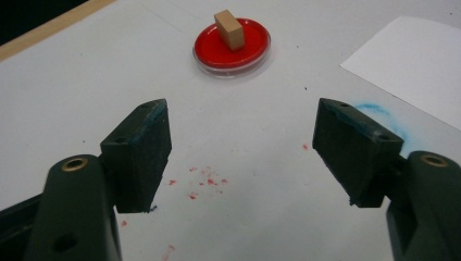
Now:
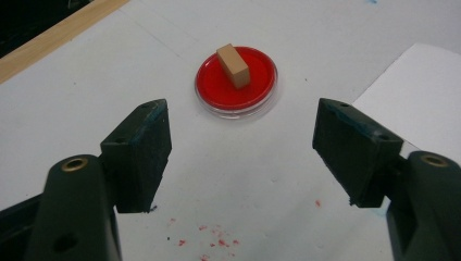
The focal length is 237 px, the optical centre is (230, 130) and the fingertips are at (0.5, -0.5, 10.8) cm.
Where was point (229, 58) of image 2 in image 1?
[226, 21]
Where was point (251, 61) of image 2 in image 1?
[246, 29]
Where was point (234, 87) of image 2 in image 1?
[229, 49]
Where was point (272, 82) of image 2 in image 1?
[265, 46]
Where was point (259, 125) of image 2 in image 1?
[252, 85]
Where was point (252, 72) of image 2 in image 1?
[247, 37]
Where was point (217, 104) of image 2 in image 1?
[213, 64]
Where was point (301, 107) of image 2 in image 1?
[293, 68]
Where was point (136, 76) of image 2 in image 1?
[139, 48]
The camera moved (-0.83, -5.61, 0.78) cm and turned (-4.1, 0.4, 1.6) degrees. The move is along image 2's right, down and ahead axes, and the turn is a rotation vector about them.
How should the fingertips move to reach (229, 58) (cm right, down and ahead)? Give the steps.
Same point in image 1: (226, 21)
Lens distortion: small
Without the rotation = (226, 21) rotated by (4.1, -0.4, -1.6) degrees = (221, 0)
Disparity in y = 0 - 58 = -58 px
Pixels from centre = 0 - 130 = -130 px
Depth = (focal length * move down - pixels from centre * move ahead) / disparity = (237 * (-5.61) - (-130) * 0.78) / (-58) = (-1329.57 - (-101.4)) / (-58) = -1228.17 / (-58) = 21.2 cm
Right of the camera = (x - centre x) * depth / focal length = (229 - 230) * 21.2 / 237 = -0.1 cm
Down from the camera = (y - centre y) * depth / focal length = (58 - 130) * 21.2 / 237 = -6.4 cm
Offset = (right, down, depth) - fingertips = (-0.1, -6.4, 21.2) - (0.5, -0.5, 10.8) = (-0.6, -5.9, 10.4) cm
Between the fingers? no
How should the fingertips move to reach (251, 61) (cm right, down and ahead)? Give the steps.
Same point in image 1: (246, 29)
Lens distortion: small
Without the rotation = (246, 29) rotated by (4.1, -0.4, -1.6) degrees = (242, 8)
Disparity in y = 8 - 61 = -53 px
Pixels from centre = 8 - 130 = -122 px
Depth = (focal length * move down - pixels from centre * move ahead) / disparity = (237 * (-5.61) - (-122) * 0.78) / (-53) = (-1329.57 - (-95.16)) / (-53) = -1234.41 / (-53) = 23.3 cm
Right of the camera = (x - centre x) * depth / focal length = (251 - 230) * 23.3 / 237 = 2.1 cm
Down from the camera = (y - centre y) * depth / focal length = (61 - 130) * 23.3 / 237 = -6.8 cm
Offset = (right, down, depth) - fingertips = (2.1, -6.8, 23.3) - (0.5, -0.5, 10.8) = (1.6, -6.3, 12.5) cm
Between the fingers? no
